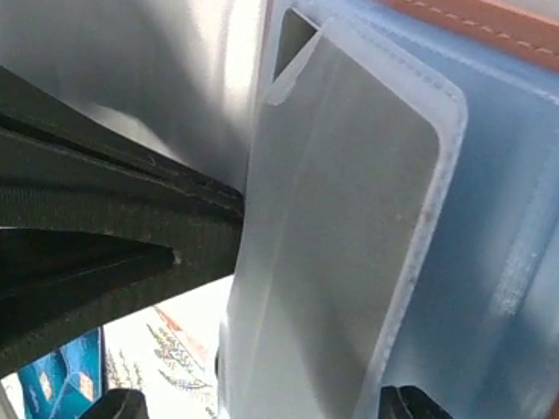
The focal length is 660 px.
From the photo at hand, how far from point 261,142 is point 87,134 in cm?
3.3

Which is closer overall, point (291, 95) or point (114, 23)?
point (291, 95)

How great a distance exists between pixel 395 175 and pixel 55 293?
83 mm

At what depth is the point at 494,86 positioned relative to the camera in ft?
0.275

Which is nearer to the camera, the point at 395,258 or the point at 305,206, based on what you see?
the point at 395,258

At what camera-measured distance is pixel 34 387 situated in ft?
0.904

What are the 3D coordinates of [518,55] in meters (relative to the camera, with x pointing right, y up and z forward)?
(0.032, 0.021, 0.088)

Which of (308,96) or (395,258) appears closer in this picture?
(395,258)

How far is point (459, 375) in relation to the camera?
96 millimetres

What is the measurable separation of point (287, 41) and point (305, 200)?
29 millimetres

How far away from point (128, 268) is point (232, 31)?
5.3 centimetres

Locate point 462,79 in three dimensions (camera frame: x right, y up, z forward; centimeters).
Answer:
(2.4, 1.7, 8.7)

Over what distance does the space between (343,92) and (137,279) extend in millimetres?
63

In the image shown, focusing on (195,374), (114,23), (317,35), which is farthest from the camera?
(195,374)

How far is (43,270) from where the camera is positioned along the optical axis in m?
0.139

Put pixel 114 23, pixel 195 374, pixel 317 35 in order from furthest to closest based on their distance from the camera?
pixel 195 374 > pixel 114 23 > pixel 317 35

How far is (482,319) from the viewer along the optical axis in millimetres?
91

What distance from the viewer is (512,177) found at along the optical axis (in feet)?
0.275

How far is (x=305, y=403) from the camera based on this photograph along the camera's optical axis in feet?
0.353

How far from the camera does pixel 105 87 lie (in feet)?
0.462

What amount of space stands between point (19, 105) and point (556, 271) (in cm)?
9.5

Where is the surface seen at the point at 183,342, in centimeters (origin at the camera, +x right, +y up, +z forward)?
(-2.7, -3.6, 18.1)

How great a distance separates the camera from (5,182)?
0.104 m
